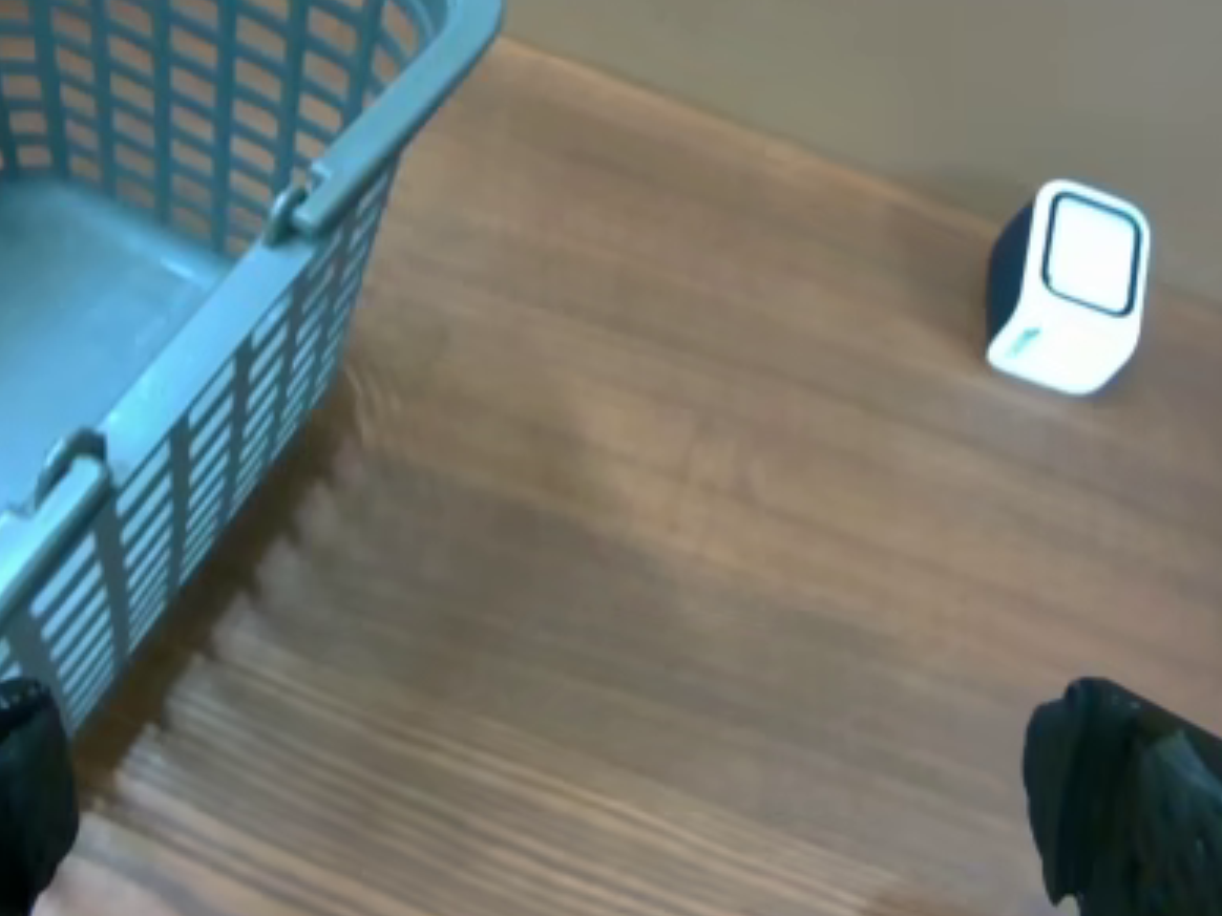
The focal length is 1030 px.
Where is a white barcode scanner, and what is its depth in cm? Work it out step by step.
Location: (1072, 256)
Endpoints: (1053, 388), (1079, 182)
Span in the image = √((1079 − 1053)² + (388 − 182)²) = 208 px
True span ≈ 14.7 cm
Distance from the camera = focal length × true span ÷ span in the image = 1030 × 14.7 ÷ 208 = 72.8 cm
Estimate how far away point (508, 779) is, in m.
0.495
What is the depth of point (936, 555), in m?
0.628
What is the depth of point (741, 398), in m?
0.660
